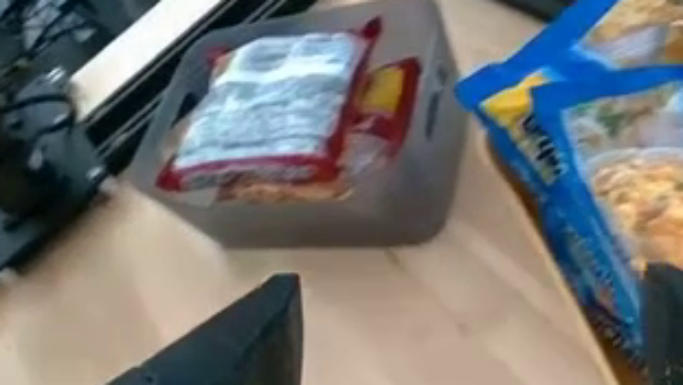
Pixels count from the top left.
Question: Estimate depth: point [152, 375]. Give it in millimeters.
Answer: 73 millimeters

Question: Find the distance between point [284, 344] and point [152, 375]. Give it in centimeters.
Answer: 2.2 centimeters

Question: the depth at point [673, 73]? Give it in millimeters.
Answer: 297 millimeters

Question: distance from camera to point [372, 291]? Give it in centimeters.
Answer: 43.1 centimeters

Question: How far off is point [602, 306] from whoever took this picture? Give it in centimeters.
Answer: 31.8 centimeters

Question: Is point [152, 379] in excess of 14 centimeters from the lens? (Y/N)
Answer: N

